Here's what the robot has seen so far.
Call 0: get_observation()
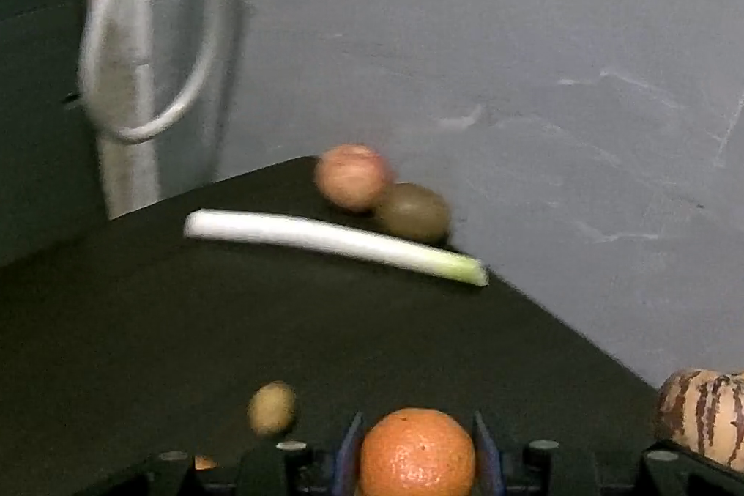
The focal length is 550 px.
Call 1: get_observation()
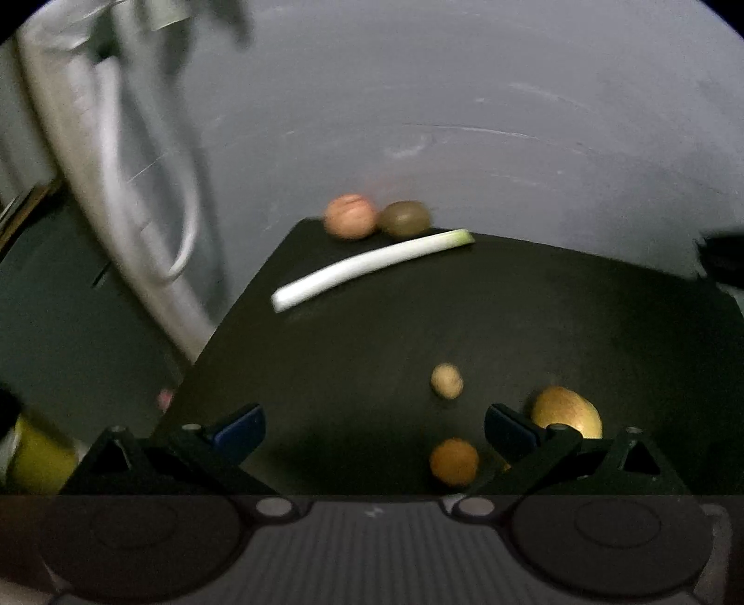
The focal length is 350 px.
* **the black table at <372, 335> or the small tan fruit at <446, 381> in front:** the small tan fruit
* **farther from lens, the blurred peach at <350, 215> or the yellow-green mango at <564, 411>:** the blurred peach
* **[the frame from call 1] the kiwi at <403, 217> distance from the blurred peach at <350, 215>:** 6.6 centimetres
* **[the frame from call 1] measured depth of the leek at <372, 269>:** 40.1 centimetres
